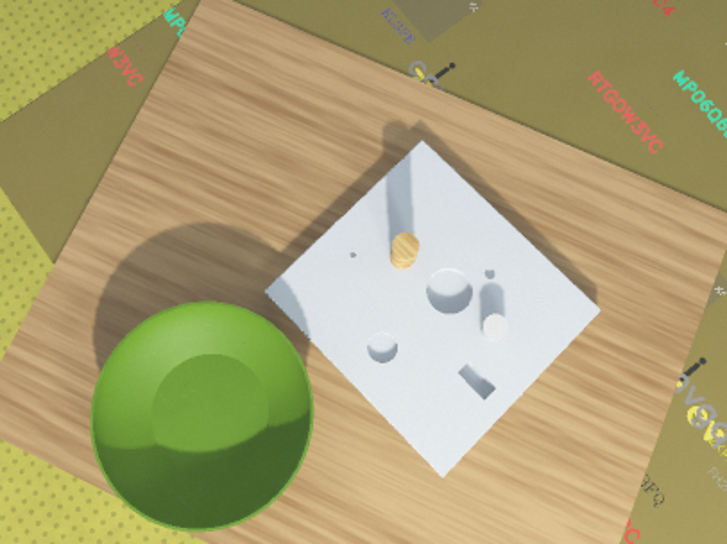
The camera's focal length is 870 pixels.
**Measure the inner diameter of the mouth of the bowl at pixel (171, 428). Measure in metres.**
0.156

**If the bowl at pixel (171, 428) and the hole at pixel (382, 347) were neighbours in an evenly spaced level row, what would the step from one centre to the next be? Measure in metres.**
0.140

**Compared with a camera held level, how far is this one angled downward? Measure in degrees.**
81

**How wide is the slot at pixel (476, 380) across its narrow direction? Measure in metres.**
0.013

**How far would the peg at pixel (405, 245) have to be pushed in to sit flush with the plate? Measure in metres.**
0.048

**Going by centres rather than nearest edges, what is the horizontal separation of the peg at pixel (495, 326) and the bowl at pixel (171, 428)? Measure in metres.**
0.224

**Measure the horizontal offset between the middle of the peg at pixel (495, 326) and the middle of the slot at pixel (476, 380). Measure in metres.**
0.041

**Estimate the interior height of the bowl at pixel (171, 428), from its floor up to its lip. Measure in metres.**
0.034

